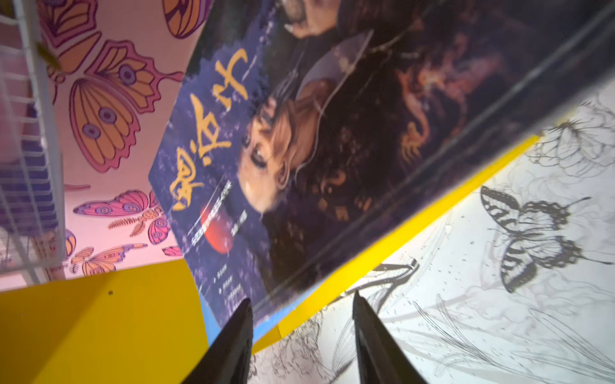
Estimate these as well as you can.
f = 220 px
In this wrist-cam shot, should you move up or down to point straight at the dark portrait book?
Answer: Up
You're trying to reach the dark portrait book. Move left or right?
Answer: Right
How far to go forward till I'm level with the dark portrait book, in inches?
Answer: Roughly 0.7 inches
